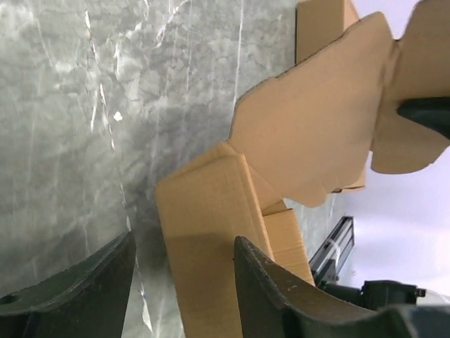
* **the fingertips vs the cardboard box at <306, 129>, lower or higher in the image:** Lower.
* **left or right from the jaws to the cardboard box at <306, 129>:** Right.
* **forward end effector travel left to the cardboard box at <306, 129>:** 3.0 in.
